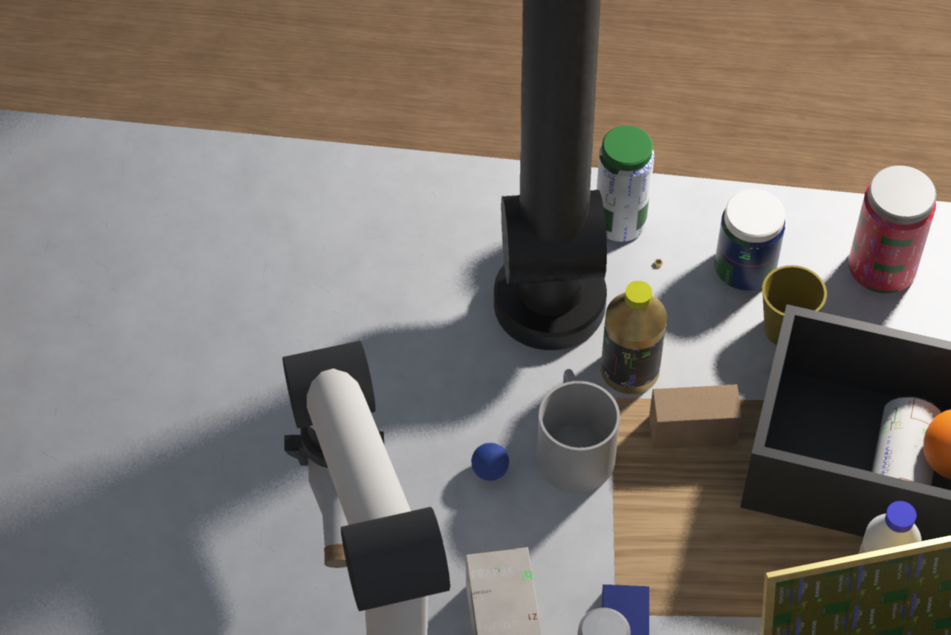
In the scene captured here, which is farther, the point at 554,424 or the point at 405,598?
the point at 554,424

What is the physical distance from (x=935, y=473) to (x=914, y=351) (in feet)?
0.470

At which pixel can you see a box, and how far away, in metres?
[695, 416], 2.369 metres

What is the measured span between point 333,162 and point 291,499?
1.573ft

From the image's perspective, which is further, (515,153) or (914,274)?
(515,153)

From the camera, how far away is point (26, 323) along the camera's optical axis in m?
2.511

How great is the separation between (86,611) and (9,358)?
13.77 inches

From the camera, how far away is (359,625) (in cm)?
229.1

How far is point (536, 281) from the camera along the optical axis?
2400 millimetres

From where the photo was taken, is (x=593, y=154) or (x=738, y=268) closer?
(x=738, y=268)

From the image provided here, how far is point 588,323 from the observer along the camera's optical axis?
2472 millimetres

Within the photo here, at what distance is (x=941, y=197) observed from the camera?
3.591 meters

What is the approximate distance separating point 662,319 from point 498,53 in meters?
1.483

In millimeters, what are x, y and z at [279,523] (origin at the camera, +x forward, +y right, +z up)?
(2361, -218, -229)

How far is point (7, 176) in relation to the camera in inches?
103.67

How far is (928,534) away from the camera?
7.577 feet

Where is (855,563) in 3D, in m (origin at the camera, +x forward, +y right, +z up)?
(2.119, 0.379, -0.246)

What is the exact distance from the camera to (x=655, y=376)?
2449 millimetres

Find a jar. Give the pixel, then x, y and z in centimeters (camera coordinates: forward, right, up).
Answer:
(625, 181), at (247.1, 17.5, 15.9)
